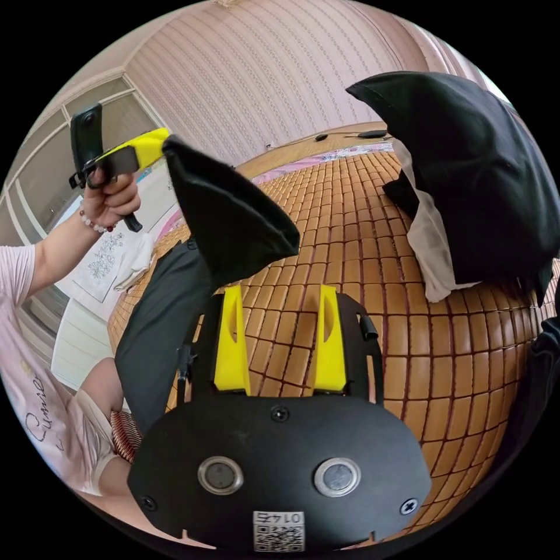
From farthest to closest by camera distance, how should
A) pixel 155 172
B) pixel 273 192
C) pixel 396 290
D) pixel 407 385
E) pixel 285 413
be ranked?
pixel 155 172 > pixel 273 192 > pixel 396 290 > pixel 407 385 > pixel 285 413

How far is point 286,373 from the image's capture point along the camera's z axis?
15.9 cm

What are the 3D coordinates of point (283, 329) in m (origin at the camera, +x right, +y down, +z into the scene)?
(0.003, 0.052, 0.191)

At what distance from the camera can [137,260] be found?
2.151 ft

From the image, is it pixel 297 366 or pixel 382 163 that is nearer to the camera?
pixel 297 366

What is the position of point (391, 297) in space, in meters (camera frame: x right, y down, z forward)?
(0.117, 0.012, 0.151)

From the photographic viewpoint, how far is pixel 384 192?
0.243 meters

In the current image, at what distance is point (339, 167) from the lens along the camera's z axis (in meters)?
0.405

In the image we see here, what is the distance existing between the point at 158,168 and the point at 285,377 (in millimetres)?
1992

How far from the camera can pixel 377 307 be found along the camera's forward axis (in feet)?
0.503

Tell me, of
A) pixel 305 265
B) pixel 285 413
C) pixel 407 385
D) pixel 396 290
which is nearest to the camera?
pixel 285 413

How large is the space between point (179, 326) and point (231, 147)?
193.3cm

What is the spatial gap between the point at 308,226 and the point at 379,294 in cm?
18.3

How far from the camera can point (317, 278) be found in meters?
0.212

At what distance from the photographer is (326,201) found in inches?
12.18

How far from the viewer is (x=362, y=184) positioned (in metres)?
0.297

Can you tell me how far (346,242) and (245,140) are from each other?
1838 mm

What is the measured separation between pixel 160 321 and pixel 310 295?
1.227 ft

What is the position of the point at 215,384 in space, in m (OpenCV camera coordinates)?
(-0.027, 0.041, 0.058)

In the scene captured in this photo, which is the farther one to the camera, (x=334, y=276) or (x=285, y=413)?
(x=334, y=276)

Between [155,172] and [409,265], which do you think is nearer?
[409,265]

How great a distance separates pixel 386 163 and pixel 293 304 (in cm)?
45.6

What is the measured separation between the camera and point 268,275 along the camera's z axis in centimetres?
25.8
